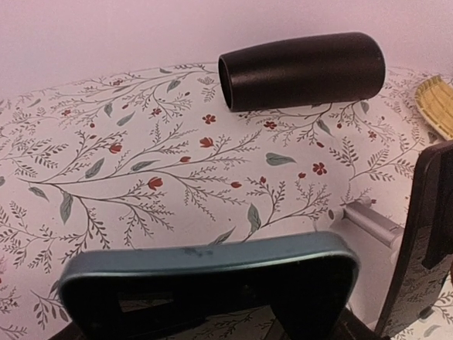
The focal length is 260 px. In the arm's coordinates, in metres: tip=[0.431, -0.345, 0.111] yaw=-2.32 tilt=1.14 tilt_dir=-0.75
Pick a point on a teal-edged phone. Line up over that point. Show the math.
Teal-edged phone: at (207, 260)
Spot straight below the gripper: (217, 302)
Offset right in the picture ≈ -0.002 m
Offset up in the picture ≈ 0.001 m
Picture right, in the arm's axes = (cos(yaw), sin(yaw)) = (cos(-2.32), sin(-2.32)) = (-0.681, -0.732)
Picture up, in the arm's axes = (-sin(yaw), cos(yaw)) = (0.732, -0.681)
Move = offset right × picture right + offset up × picture up = -0.002 × (-0.681, -0.732) + 0.001 × (0.732, -0.681) = (0.002, 0.001) m
Target = tip + move = (0.431, -0.345) + (0.002, 0.001) = (0.433, -0.344) m
Length of the move = √(0.002² + 0.001²) = 0.002 m
Lined up to begin with (within 0.02 m)? 0.002 < 0.02, so yes
